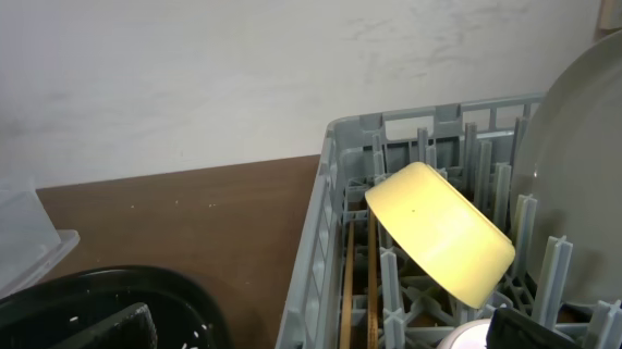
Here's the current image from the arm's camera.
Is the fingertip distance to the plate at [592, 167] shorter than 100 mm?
Nope
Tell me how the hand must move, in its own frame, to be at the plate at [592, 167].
212 mm to the right / 23 mm down / 188 mm forward
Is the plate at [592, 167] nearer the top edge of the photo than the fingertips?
Yep
